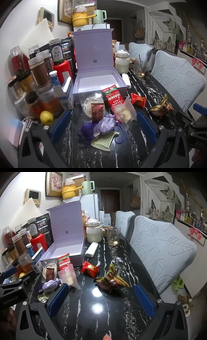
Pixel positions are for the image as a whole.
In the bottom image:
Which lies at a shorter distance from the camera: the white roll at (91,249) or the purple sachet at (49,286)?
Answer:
the purple sachet
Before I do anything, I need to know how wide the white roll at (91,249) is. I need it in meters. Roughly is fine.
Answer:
0.04 m
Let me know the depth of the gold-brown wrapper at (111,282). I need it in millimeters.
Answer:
209 mm
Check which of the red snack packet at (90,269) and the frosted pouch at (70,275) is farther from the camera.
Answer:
the red snack packet
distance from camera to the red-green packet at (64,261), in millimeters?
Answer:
300 mm
